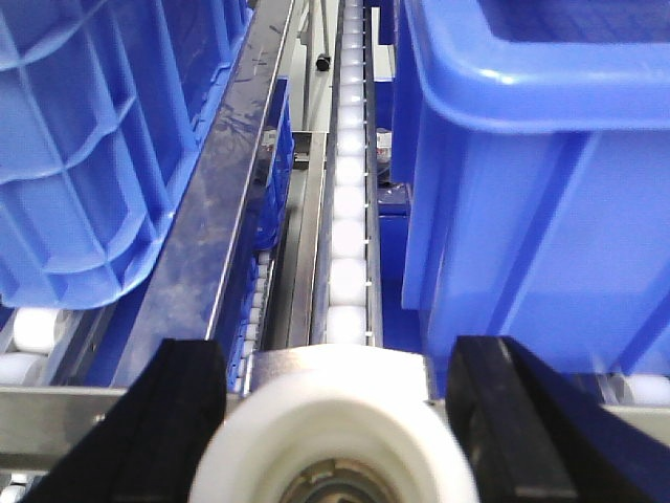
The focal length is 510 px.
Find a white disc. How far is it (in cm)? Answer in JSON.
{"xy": [335, 441], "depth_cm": 9.4}
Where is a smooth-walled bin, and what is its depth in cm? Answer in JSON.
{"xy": [523, 157], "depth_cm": 15.5}
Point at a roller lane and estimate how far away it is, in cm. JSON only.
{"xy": [348, 210], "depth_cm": 32.2}
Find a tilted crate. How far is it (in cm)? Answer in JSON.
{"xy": [95, 157], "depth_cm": 24.1}
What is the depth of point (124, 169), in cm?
25.7
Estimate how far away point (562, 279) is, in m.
0.197
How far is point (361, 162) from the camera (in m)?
0.366
